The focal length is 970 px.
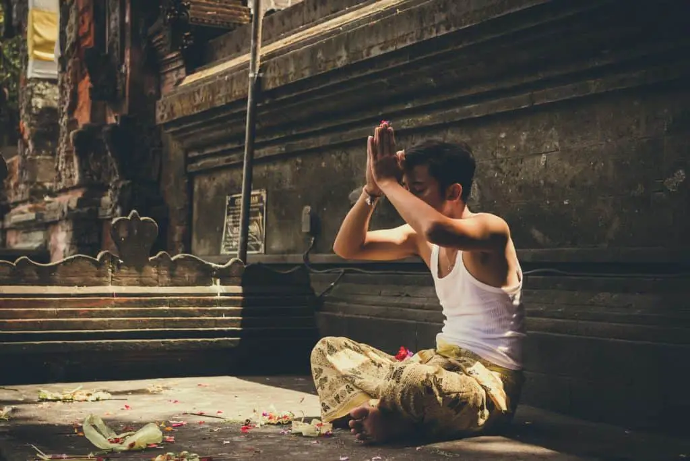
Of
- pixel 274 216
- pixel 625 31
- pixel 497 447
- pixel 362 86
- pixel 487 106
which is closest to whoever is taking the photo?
pixel 497 447

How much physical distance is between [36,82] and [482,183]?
11.5 metres

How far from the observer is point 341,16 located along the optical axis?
862 cm

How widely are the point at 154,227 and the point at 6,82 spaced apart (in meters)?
14.6

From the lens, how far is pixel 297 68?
28.2 ft

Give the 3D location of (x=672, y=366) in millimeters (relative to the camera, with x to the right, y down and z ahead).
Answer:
(1669, 693, 4961)

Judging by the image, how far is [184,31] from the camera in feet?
35.9

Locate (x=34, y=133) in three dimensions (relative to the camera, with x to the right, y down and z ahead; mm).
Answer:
(-5140, -1596, 16141)

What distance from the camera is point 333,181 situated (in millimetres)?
8578

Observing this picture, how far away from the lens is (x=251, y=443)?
4.49 metres

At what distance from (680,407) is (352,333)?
3.22 metres

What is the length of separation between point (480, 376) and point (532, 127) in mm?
2523

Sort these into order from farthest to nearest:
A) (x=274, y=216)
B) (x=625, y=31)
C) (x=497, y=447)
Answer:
(x=274, y=216) > (x=625, y=31) > (x=497, y=447)

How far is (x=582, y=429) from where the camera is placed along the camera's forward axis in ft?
16.4

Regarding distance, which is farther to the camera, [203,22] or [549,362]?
[203,22]

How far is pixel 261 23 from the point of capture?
30.5 feet

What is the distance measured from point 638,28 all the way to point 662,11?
0.20 metres

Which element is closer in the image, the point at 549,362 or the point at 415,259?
the point at 549,362

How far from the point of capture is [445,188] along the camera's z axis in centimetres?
436

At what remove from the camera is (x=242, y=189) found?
9.24m

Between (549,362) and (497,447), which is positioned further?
(549,362)

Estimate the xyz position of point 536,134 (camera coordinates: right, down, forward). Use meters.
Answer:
(1.25, -0.62, 6.36)

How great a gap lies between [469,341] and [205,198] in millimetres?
6841
